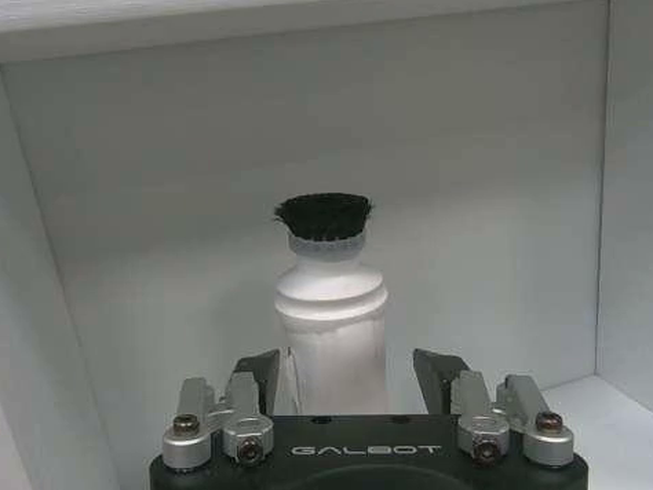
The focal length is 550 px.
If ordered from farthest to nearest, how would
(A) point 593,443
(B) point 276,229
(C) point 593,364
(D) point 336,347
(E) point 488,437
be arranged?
(C) point 593,364 → (A) point 593,443 → (B) point 276,229 → (D) point 336,347 → (E) point 488,437

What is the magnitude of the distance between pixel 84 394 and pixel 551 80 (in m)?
0.253

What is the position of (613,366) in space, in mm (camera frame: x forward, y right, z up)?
(300, 160, -68)

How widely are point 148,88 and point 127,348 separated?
0.361ft

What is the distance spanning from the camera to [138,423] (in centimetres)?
24.2

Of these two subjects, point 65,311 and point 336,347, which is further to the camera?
point 65,311

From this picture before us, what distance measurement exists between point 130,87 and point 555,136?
19.9 cm

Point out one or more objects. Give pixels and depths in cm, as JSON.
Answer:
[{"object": "white bottle", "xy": [331, 306], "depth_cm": 17.2}]

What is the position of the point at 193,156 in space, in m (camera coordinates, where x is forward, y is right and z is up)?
(0.219, -0.054, 0.036)

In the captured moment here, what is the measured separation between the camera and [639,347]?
27.9cm

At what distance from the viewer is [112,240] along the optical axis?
0.218 meters

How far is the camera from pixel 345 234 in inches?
6.74

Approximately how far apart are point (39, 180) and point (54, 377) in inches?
2.99

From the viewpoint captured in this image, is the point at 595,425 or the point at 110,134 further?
the point at 595,425

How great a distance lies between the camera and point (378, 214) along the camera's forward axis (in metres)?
0.251

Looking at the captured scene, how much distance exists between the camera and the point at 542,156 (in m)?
0.267

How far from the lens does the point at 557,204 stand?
278 mm

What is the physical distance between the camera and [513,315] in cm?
28.8
